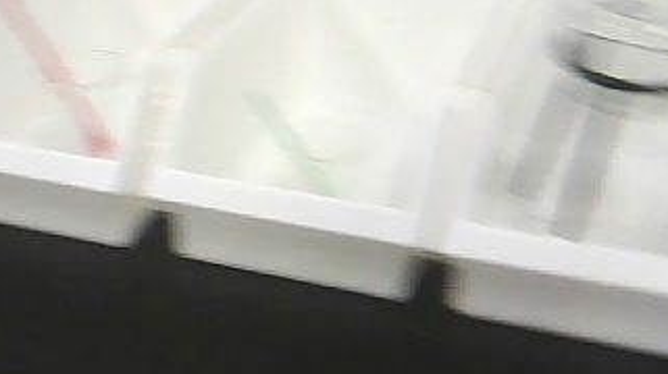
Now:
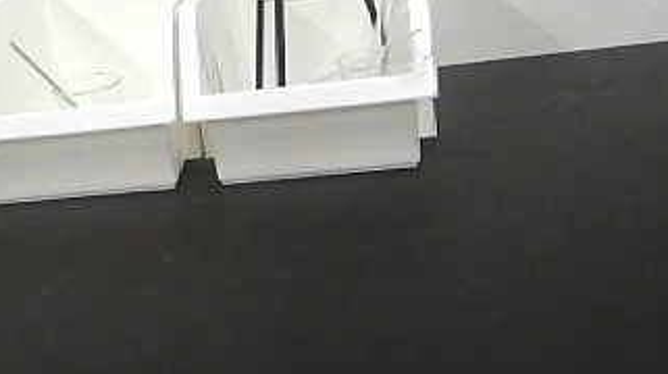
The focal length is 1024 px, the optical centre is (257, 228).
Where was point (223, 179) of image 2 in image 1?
[464, 309]
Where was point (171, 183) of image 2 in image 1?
[399, 296]
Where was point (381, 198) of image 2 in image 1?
out of view
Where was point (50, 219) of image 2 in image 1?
[247, 307]
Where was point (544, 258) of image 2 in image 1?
out of view
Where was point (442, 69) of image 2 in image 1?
out of view
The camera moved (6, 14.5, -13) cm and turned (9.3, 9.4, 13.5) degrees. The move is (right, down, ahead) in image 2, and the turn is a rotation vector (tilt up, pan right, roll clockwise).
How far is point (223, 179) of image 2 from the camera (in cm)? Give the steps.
Same point in image 1: (464, 309)
Lens distortion: small
Corrected for the turn = (464, 309) rotated by (-9.3, -9.4, -13.5) degrees = (330, 444)
Parallax in y = 444 - 179 = 265 px
Pixels from centre = 444 - 228 = 216 px
Depth = (focal length * move down - pixels from centre * move ahead) / parallax = (1024 * 14.5 - 216 * (-13)) / 265 = (14848 - (-2808)) / 265 = 17656 / 265 = 66.6 cm
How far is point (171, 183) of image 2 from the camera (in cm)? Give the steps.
Same point in image 1: (399, 296)
Lens distortion: small
Corrected for the turn = (399, 296) rotated by (-9.3, -9.4, -13.5) degrees = (264, 447)
Parallax in y = 447 - 183 = 264 px
Pixels from centre = 447 - 228 = 219 px
Depth = (focal length * move down - pixels from centre * move ahead) / parallax = (1024 * 14.5 - 219 * (-13)) / 264 = (14848 - (-2847)) / 264 = 17695 / 264 = 67.0 cm
